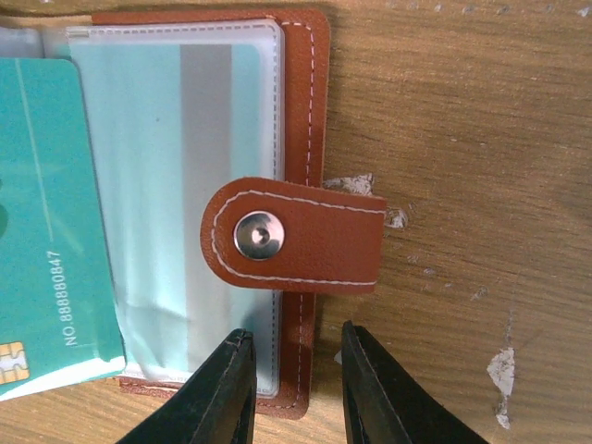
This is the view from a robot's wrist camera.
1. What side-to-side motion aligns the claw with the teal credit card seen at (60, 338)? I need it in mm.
Estimate: 64 mm left.
